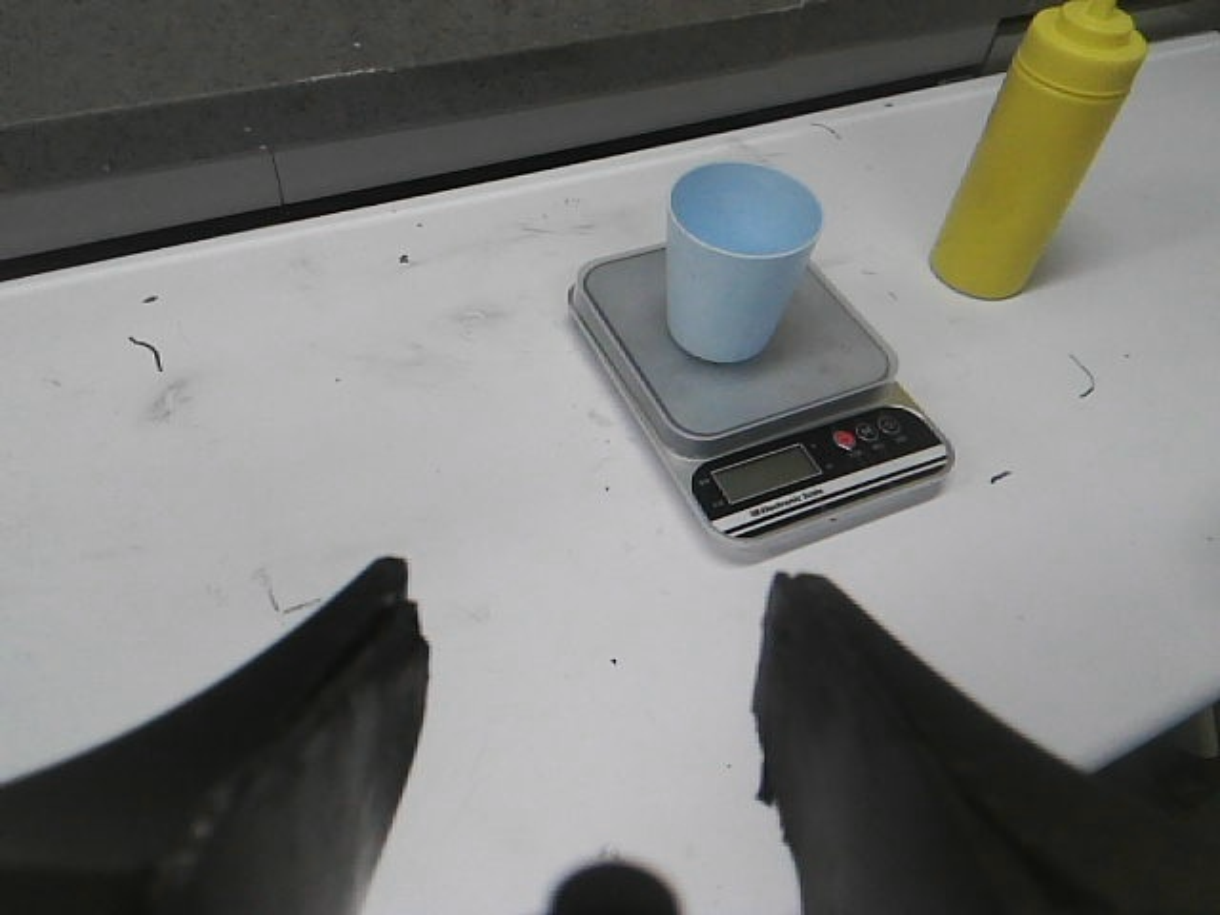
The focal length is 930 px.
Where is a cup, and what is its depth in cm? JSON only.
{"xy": [744, 220], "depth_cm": 48.3}
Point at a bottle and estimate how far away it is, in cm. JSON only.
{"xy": [1081, 52], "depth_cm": 48.6}
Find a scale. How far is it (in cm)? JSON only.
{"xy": [790, 447], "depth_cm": 48.1}
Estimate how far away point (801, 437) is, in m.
0.485
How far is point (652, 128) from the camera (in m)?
0.695
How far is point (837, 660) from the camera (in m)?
0.097
